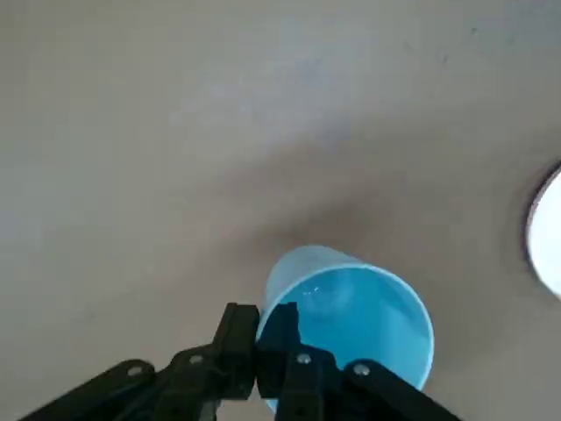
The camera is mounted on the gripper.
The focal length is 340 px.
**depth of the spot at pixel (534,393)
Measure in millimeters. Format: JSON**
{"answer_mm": 412}

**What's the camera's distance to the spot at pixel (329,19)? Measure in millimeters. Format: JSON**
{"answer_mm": 309}

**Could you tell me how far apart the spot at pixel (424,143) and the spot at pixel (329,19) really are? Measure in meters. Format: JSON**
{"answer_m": 0.149}

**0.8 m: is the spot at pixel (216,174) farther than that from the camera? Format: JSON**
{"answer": false}

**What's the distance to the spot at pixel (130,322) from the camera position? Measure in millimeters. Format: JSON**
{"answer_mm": 395}

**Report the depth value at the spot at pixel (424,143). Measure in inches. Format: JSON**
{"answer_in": 13.2}

